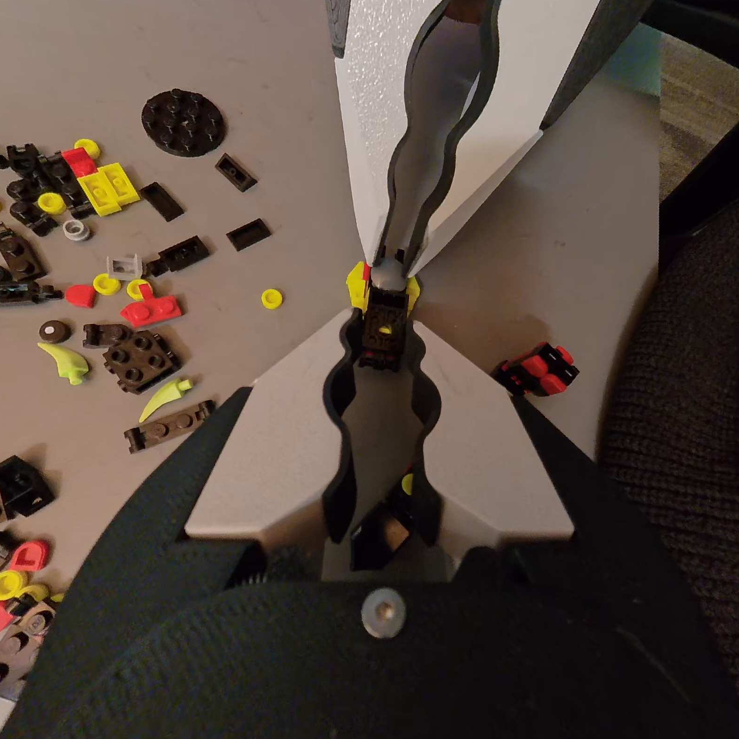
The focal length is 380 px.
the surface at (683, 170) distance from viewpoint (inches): 50
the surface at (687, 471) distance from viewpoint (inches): 5
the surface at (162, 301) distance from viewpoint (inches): 6
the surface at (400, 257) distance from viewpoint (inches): 6
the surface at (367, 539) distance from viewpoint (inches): 5
